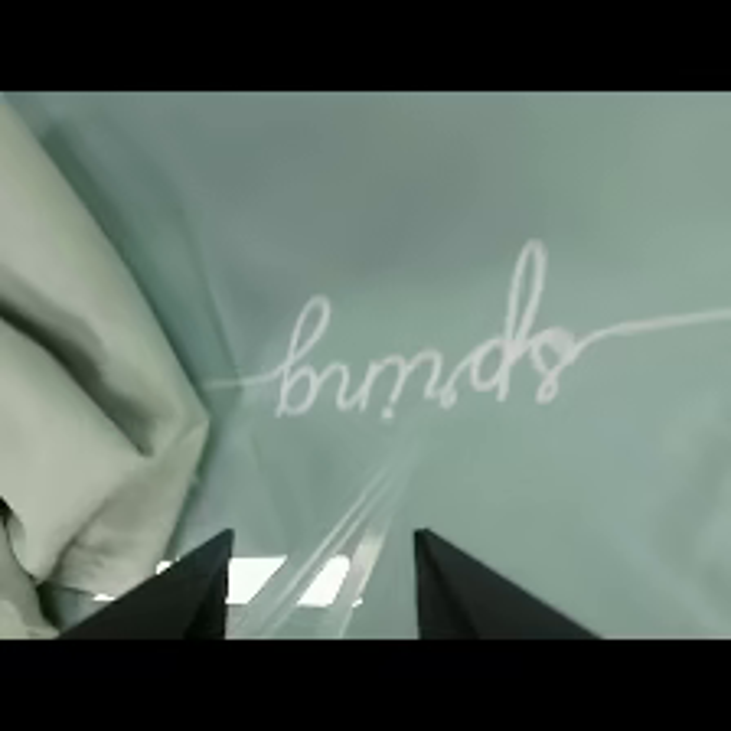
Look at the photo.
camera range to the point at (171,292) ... 26.3 centimetres
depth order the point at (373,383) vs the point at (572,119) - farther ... The point at (373,383)
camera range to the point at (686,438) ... 21.0 centimetres
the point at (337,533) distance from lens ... 27.5 centimetres
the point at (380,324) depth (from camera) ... 23.5 centimetres
